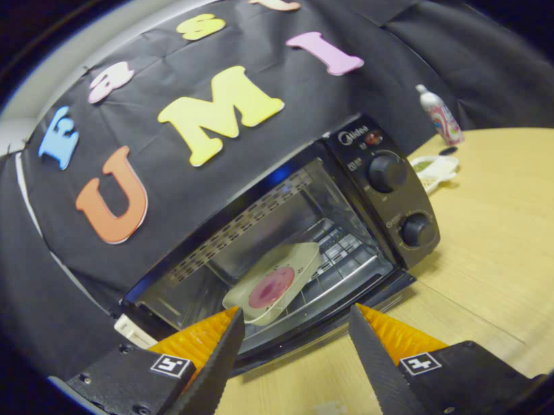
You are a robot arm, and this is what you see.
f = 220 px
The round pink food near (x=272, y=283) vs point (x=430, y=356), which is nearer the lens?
Point (x=430, y=356).
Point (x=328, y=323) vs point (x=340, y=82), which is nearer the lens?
Point (x=328, y=323).
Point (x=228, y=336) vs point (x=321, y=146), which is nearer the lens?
Point (x=228, y=336).
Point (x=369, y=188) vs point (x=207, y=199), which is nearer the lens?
Point (x=369, y=188).
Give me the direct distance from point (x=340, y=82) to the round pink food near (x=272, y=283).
29.1 inches.
